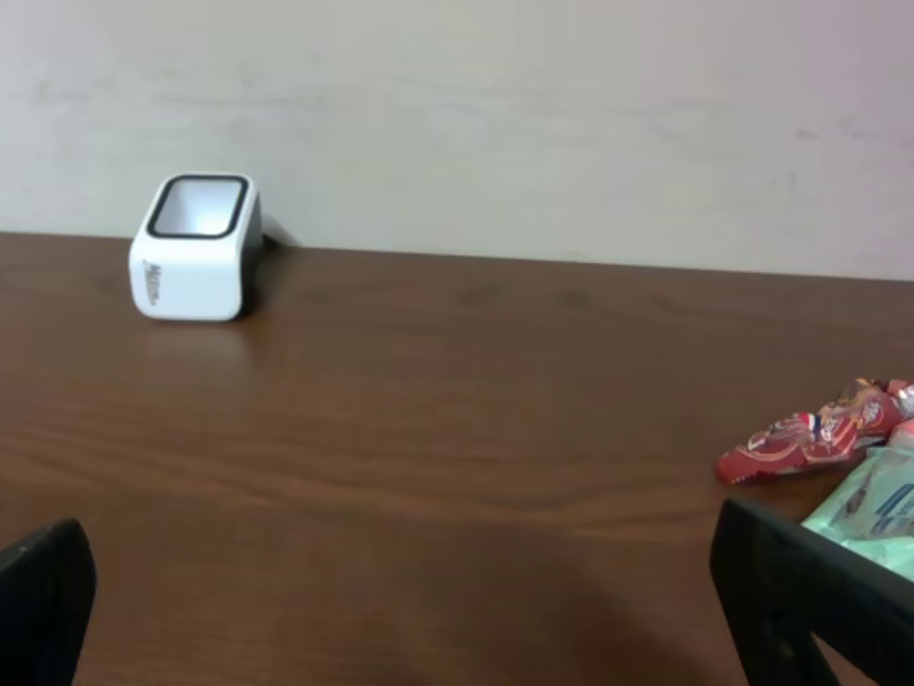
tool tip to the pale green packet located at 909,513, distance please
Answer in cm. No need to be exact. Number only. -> 31
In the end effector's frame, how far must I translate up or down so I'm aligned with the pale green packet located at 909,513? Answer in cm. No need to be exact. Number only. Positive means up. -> -12
